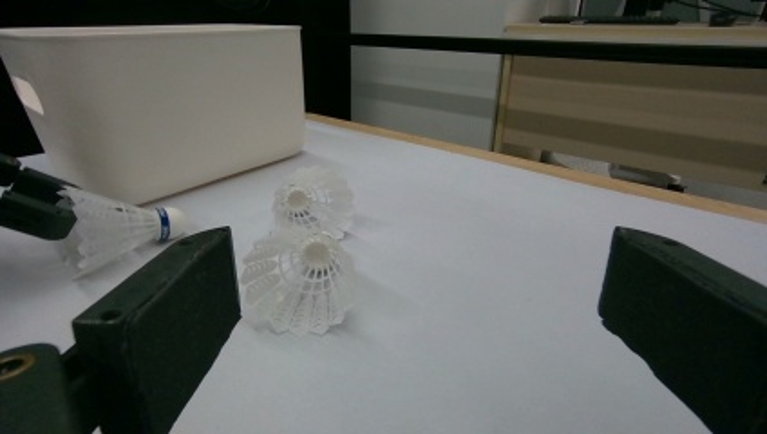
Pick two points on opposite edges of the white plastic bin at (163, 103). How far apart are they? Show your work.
Real size ≈ 14.7 cm
Edges: (151, 28), (154, 198)
Size in the image = √((154 − 151)² + (198 − 28)²) = 170 px
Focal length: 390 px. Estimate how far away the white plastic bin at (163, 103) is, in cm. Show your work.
Distance = focal length × real size ÷ size in the image = 390 × 14.7 ÷ 170 = 33.7 cm
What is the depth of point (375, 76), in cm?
180.3
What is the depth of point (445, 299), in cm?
24.8
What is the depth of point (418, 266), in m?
0.280
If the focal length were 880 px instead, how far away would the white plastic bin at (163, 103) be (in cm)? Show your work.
Distance = focal length × real size ÷ size in the image = 880 × 14.7 ÷ 170 = 76.1 cm
